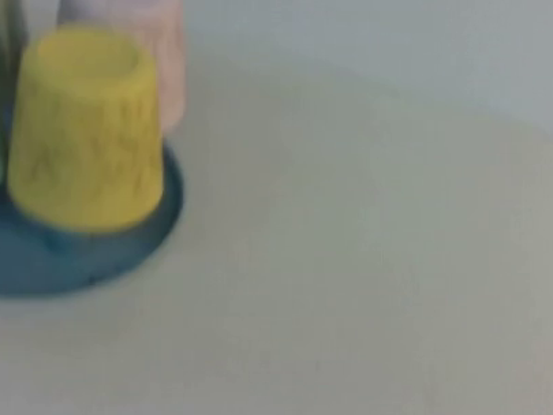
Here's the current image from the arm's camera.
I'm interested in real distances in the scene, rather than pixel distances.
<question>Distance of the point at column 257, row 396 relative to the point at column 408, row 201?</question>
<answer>Estimated: 20.6 cm.</answer>
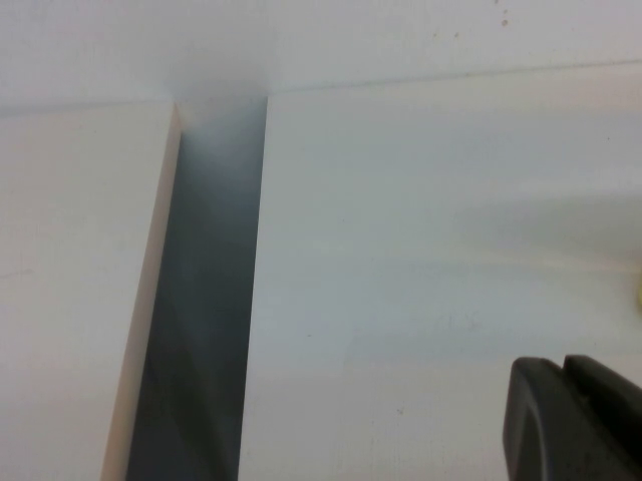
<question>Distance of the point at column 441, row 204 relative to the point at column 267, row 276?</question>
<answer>Estimated: 13.1 cm.</answer>
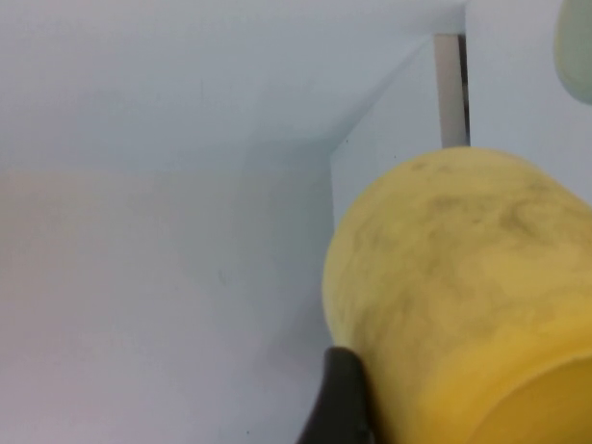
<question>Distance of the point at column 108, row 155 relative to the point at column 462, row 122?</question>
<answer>Estimated: 73.2 cm.</answer>
